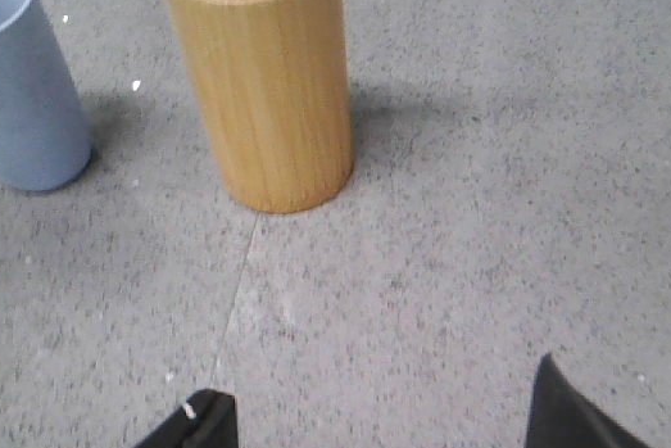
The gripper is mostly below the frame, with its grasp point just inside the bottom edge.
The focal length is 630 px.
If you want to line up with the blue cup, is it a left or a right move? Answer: Left.
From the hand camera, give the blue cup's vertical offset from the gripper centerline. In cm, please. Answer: Up by 1.7 centimeters.
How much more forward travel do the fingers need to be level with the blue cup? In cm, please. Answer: 23.7 centimeters.
